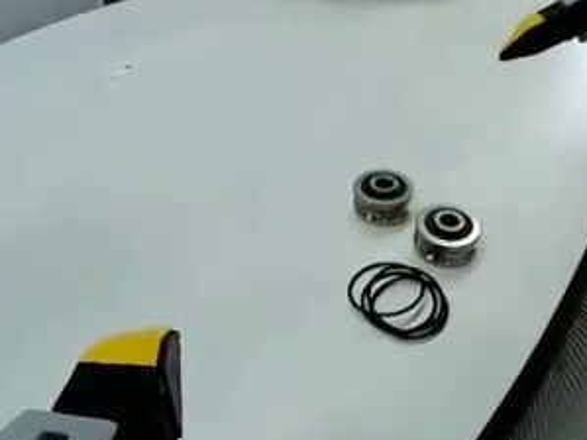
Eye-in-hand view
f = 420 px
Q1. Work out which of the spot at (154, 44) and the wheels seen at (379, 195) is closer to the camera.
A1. the wheels seen at (379, 195)

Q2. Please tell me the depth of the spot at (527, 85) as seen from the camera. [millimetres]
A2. 433 mm

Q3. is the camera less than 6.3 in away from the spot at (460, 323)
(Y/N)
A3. N

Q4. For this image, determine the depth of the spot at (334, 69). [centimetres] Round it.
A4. 49 cm

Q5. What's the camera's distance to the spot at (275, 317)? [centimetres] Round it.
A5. 23 cm

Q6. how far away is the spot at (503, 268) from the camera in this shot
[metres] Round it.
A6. 0.24 m

